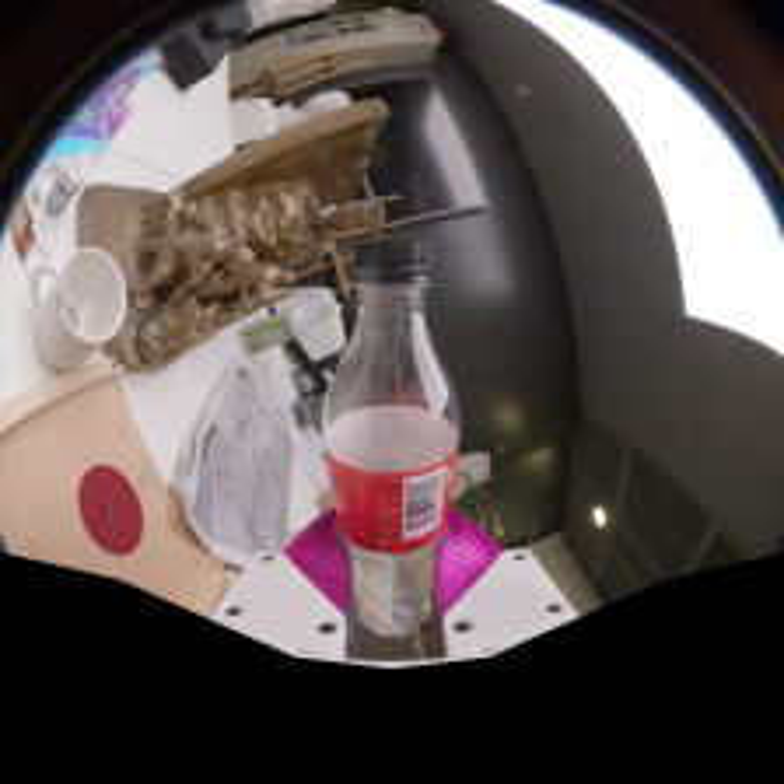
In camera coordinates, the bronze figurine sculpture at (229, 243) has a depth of 271mm.
